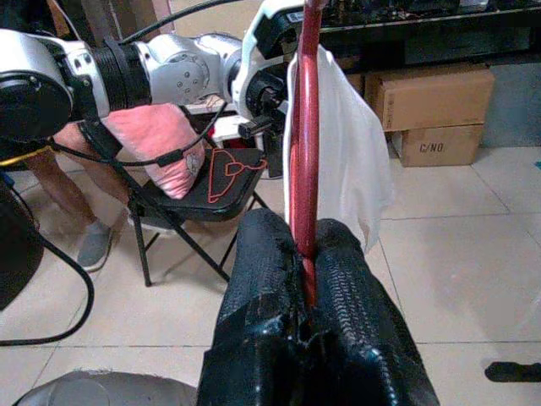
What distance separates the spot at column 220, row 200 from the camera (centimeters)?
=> 96.2 centimeters
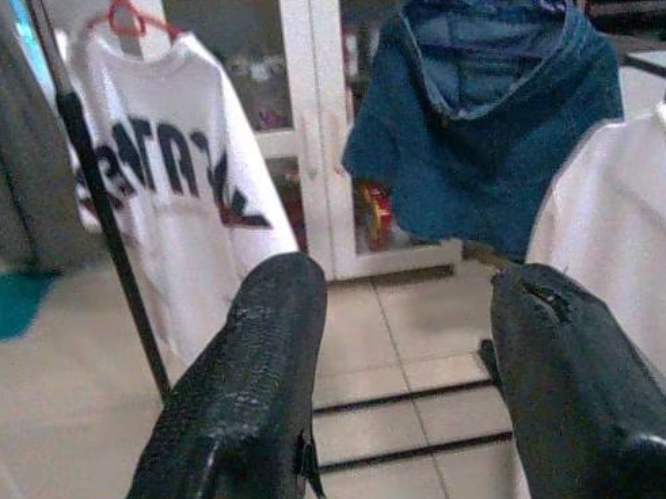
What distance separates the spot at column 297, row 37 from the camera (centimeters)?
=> 111.7 centimeters
